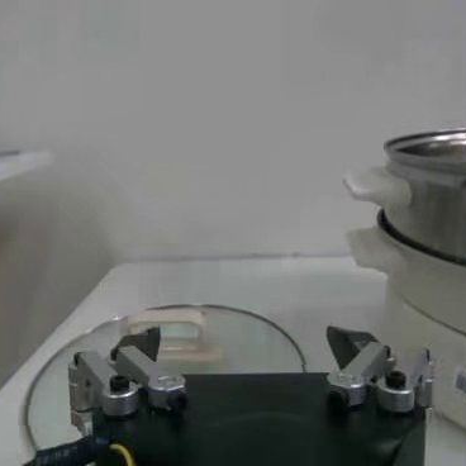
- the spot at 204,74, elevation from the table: 30.2 centimetres
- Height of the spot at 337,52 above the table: 32.1 centimetres
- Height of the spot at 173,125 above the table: 22.9 centimetres
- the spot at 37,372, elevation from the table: 0.0 centimetres
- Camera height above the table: 28.0 centimetres
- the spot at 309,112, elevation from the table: 23.7 centimetres
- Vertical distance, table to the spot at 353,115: 22.9 centimetres
